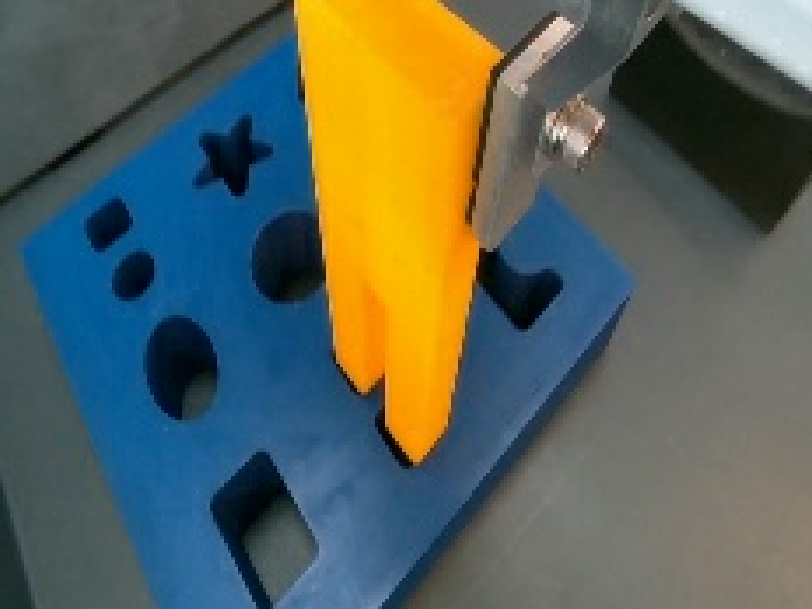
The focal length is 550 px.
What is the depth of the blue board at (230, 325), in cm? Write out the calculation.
Real size ≈ 23.9 cm
Edges: (78, 203), (466, 514)
Apparent size = sqrt((466 - 78)^2 + (514 - 203)^2) = 497 px
Distance from the camera = focal length * real size / apparent size = 550 * 23.9 / 497 = 26.4 cm
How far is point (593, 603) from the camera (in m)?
0.249
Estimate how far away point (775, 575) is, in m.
0.249
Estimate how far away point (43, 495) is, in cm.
28.6
